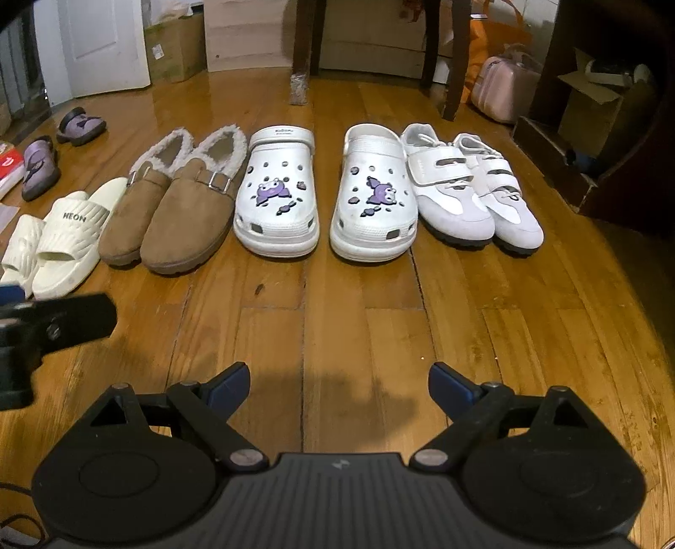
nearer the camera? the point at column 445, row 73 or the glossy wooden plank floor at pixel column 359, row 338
The glossy wooden plank floor at pixel column 359, row 338.

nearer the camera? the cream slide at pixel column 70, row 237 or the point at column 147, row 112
The cream slide at pixel column 70, row 237.

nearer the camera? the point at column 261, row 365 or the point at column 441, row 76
The point at column 261, row 365.

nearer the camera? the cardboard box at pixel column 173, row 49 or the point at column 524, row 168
The point at column 524, row 168.

